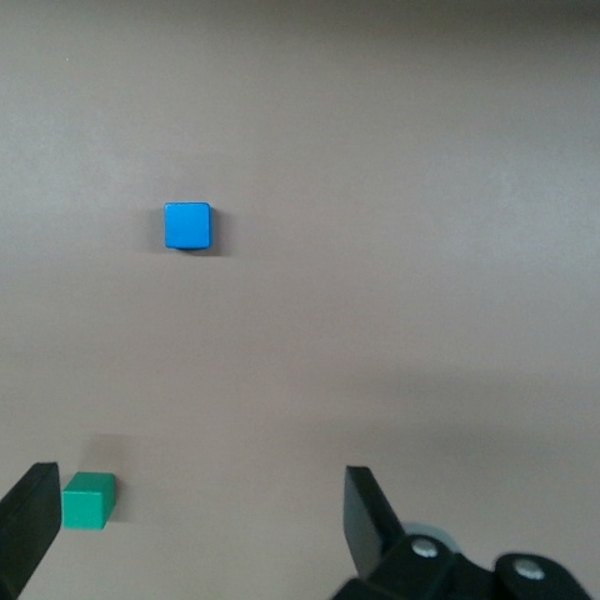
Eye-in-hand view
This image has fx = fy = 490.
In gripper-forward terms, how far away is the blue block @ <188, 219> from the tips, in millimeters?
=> Approximately 385 mm.
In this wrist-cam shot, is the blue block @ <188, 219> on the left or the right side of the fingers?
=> Should be left.
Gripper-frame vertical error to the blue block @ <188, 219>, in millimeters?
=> Move the gripper 107 mm up.
